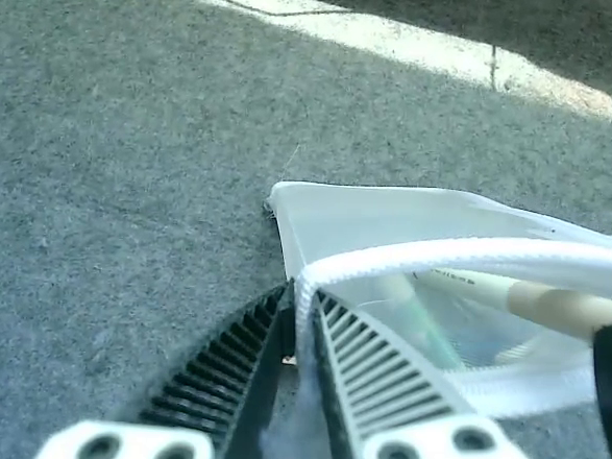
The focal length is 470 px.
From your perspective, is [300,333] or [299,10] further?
[299,10]

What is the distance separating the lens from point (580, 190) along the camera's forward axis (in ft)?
1.13

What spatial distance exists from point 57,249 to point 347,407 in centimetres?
27.9

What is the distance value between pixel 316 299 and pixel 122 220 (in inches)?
9.06

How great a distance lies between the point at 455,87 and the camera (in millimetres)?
367

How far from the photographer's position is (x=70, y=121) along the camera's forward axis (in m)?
0.34

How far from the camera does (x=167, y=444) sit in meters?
0.07

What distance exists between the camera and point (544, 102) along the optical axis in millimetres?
367

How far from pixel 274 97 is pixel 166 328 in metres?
0.18

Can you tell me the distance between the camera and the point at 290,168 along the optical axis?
1.105ft

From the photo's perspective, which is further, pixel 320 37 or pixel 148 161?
pixel 320 37

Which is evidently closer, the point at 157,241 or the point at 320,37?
the point at 157,241

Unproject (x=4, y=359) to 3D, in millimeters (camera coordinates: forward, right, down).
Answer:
(287, -182, 78)

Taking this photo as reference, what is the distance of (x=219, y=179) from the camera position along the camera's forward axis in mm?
331

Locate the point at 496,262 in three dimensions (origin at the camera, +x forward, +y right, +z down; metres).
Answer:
(0.131, 0.053, 0.009)

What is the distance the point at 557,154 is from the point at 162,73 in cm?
30.3

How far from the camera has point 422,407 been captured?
8.6cm
